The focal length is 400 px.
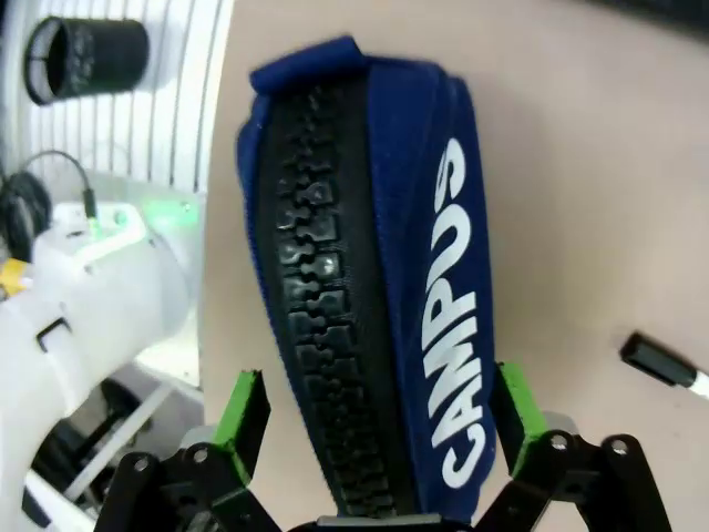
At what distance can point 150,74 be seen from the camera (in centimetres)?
31.6

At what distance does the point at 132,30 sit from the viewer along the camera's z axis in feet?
0.926

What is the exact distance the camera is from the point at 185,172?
1.127 feet

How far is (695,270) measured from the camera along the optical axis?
0.135m

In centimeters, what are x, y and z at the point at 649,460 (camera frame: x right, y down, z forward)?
(17.9, 11.2, 17.8)

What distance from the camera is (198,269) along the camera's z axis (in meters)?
0.375

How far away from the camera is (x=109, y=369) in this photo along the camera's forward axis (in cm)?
32.0

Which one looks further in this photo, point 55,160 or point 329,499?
point 55,160

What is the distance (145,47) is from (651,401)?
47.1cm

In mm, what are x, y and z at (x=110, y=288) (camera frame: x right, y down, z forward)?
(-217, 12, 314)

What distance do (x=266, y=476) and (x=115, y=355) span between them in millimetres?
181

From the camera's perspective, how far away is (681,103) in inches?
4.42

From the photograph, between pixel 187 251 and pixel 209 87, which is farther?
pixel 187 251

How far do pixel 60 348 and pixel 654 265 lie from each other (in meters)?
0.389

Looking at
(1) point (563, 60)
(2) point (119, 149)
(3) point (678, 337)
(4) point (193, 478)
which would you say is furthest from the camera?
(2) point (119, 149)

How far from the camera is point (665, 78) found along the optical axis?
4.37 inches

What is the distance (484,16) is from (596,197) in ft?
0.273

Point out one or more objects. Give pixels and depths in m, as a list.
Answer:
- black-capped marker [664, 364]: 0.147 m
